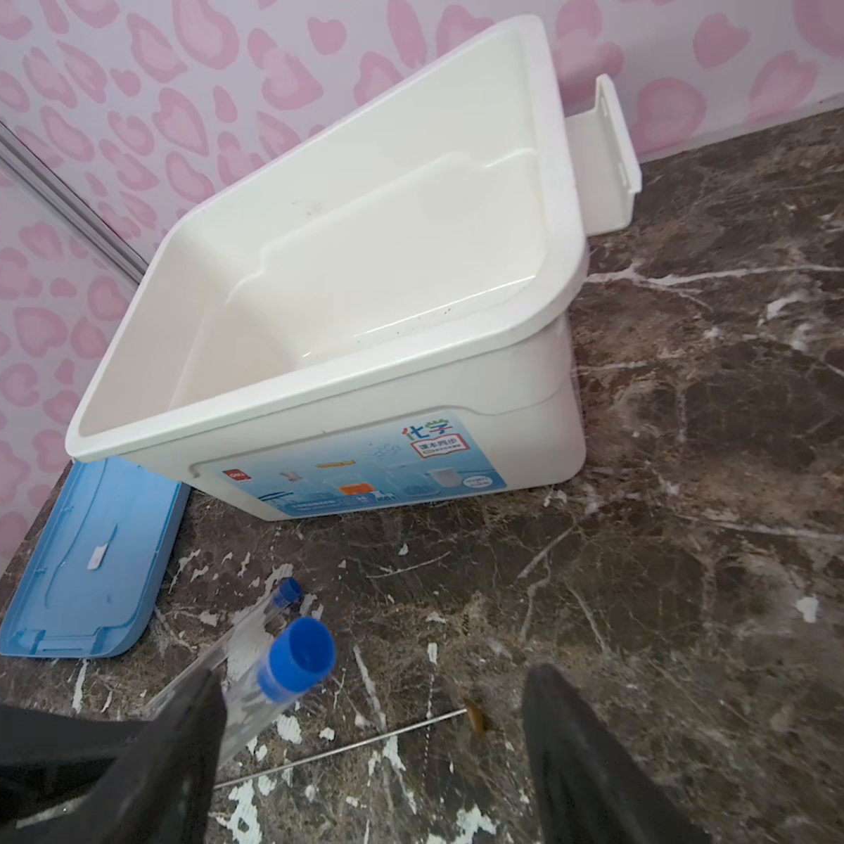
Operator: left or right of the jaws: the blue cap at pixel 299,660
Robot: left
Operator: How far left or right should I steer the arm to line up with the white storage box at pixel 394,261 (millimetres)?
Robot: right: 27
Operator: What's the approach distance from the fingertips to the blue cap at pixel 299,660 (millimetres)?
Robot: 21
